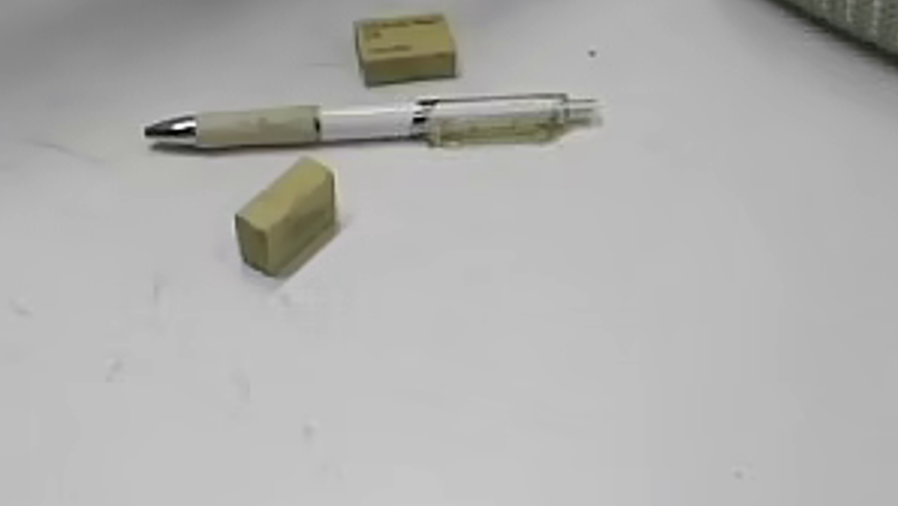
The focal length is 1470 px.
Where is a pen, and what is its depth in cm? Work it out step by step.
Location: (510, 115)
Edges: (146, 134), (597, 115)
Span in the image = √((597 - 146)² + (134 - 115)²) = 451 px
Real span ≈ 14.6 cm
Distance = focal length × real span / span in the image = 1470 × 14.6 / 451 = 47.6 cm
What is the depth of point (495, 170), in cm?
47.8
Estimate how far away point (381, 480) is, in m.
0.402
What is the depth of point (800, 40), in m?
0.531
